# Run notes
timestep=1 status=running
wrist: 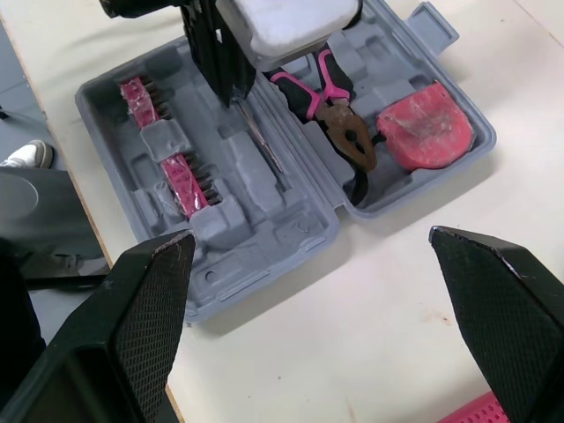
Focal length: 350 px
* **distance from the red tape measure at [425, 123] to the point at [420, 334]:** 14.1cm
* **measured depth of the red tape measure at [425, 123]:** 23.7cm
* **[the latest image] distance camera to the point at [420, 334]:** 21.4cm
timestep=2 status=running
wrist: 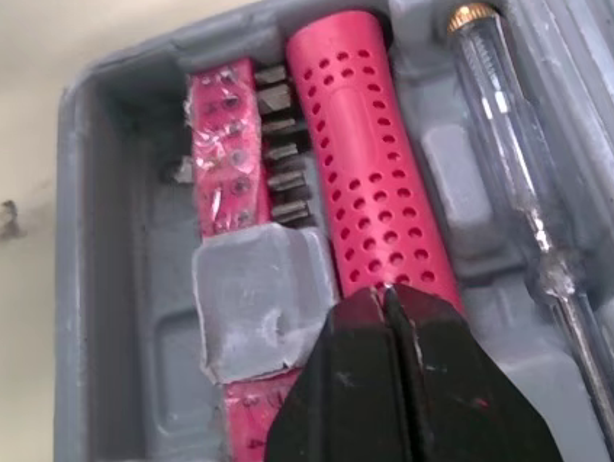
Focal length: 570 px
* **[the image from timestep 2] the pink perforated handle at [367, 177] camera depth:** 11.2cm
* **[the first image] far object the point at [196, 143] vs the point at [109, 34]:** the point at [109, 34]
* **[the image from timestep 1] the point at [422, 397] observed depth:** 20.5cm
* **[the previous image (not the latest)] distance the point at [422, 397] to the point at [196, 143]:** 22.6cm
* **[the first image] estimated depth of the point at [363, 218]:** 22.1cm
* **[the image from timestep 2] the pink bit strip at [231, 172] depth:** 12.1cm
